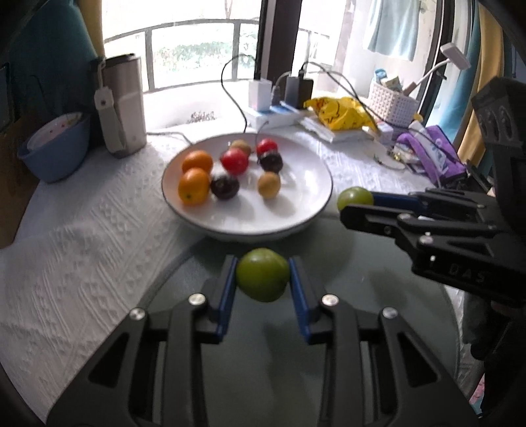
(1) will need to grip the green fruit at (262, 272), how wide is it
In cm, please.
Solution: Around 2.9 cm, I'd say.
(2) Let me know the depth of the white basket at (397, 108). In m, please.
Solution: Looks like 0.317 m.
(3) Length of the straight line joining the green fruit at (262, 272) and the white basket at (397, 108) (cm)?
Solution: It comes to 44.2 cm.
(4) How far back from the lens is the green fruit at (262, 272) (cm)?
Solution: That's 10.1 cm.
